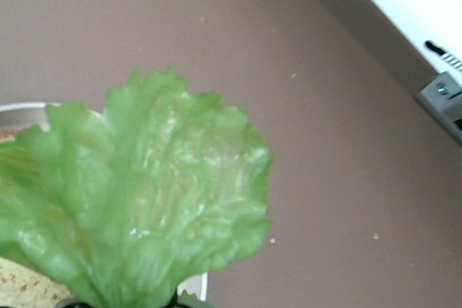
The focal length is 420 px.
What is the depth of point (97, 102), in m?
0.309
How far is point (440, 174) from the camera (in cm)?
34.9
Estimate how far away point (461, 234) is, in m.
0.333
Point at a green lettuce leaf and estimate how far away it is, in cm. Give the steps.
Location: (130, 199)
Edge pixels: (16, 261), (219, 97)
Apparent span = √((219 − 16)² + (261 − 97)²) = 261 px
Physical span ≈ 8.3 cm
Depth = focal length × physical span / apparent span = 420 × 8.3 / 261 = 13.4 cm
